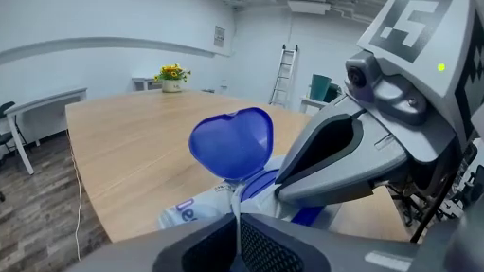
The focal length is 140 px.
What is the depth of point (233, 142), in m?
0.157
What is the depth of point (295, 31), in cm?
306.6
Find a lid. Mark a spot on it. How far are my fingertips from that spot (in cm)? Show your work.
Where the fingertips would meet: pixel (246, 209), depth ≈ 11.0 cm
Lid: pixel (234, 145), depth ≈ 15.6 cm
Ahead = object depth - fingertip depth = 15.6 - 11.0 = 4.6 cm
Right of the fingertips ≈ -1.0 cm
Down from the fingertips ≈ -5.2 cm
Straight-line distance = √(ahead² + right² + down²) = √(4.6² + (-1.0)² + (-5.2)²) = 7.0 cm
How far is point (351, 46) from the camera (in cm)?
254.1
